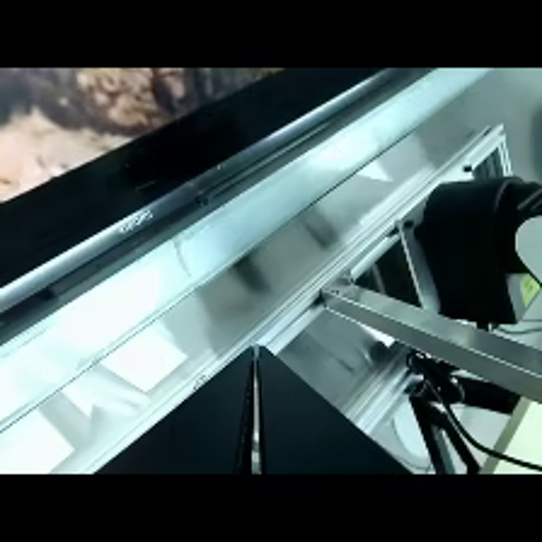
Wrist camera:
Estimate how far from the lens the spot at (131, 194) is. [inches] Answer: 15.4
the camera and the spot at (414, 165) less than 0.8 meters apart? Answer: yes
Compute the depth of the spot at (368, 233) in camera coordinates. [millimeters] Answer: 534
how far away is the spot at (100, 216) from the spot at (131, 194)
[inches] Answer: 1.1
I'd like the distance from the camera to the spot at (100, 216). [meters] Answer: 0.376
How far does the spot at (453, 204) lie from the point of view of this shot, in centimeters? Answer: 55.7
